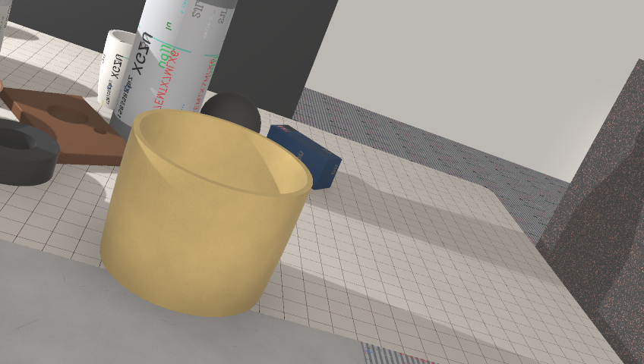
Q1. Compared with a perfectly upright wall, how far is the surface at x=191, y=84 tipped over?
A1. 0 degrees.

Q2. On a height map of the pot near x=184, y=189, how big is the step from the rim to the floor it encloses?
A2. 79 millimeters.

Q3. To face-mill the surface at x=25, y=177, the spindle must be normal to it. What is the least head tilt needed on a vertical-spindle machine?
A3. 90 degrees.

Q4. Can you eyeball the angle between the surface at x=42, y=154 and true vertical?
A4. 90 degrees.

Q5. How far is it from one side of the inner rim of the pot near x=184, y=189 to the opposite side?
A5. 104 millimeters.

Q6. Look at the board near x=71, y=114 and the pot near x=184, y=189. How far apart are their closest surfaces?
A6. 80 millimeters.

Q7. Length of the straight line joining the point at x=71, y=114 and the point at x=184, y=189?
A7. 265 millimeters.

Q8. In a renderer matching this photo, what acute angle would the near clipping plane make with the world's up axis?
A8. 19 degrees.

